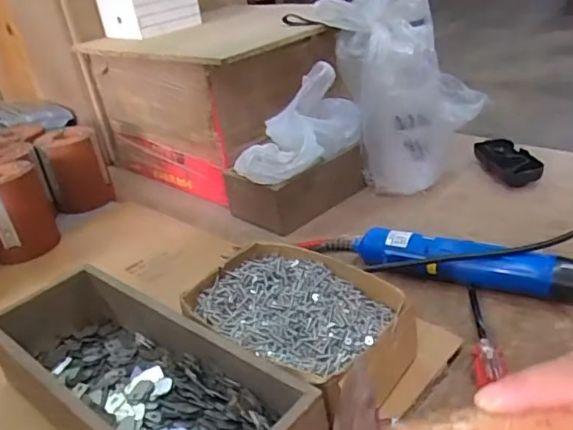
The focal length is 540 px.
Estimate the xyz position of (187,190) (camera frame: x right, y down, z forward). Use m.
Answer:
(-0.138, -0.035, 0.771)

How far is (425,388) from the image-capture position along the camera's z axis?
0.398 m

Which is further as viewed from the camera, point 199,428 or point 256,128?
point 256,128

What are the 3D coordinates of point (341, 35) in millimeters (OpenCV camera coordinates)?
(65, -212, 643)

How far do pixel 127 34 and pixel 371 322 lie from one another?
58.0 centimetres

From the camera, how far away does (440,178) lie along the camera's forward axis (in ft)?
2.265

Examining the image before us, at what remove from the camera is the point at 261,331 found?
1.407 feet

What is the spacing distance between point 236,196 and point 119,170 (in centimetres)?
29.5

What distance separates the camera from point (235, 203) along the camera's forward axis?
0.676 metres

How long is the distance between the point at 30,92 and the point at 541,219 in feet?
2.912

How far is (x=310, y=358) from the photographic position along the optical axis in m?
0.394

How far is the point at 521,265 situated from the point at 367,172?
25.9cm

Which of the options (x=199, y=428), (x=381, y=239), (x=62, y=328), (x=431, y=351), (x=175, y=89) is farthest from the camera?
(x=175, y=89)

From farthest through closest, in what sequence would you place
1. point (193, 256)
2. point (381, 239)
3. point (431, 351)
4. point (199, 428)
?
point (193, 256)
point (381, 239)
point (431, 351)
point (199, 428)

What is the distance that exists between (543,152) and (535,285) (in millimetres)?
309

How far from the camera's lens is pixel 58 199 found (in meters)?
0.739

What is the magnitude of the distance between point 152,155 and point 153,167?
20 mm

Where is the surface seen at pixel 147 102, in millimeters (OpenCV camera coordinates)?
(-187, -152, 746)

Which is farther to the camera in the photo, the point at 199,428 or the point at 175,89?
the point at 175,89

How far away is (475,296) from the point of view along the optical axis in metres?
0.493

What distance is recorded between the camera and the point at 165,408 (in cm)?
39.1

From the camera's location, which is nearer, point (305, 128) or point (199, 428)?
point (199, 428)

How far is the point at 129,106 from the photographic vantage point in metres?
0.792
